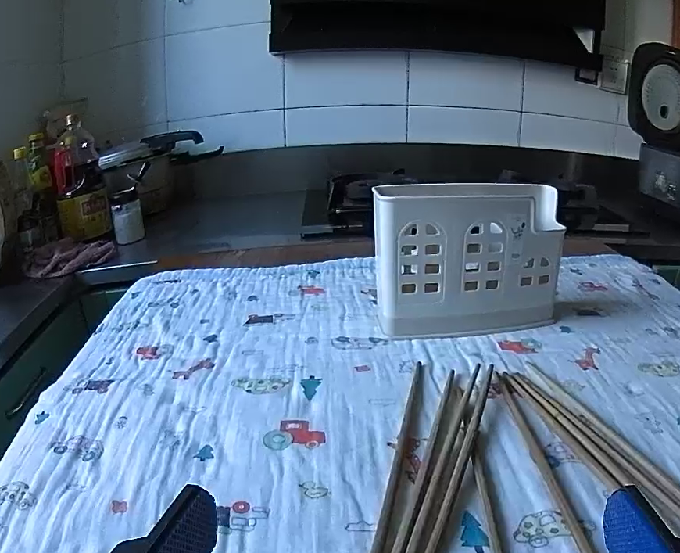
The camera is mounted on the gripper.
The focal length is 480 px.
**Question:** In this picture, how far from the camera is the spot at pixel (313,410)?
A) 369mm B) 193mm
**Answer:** A

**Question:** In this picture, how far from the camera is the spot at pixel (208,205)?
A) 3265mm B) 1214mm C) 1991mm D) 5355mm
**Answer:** B

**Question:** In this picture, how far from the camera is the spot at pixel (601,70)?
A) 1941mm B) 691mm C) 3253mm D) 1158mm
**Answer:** D

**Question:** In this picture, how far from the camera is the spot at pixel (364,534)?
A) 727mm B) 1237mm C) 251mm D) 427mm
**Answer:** C

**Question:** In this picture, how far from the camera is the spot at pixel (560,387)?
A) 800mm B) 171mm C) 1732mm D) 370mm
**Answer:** D

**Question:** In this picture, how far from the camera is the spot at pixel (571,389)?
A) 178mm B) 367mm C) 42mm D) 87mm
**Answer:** B

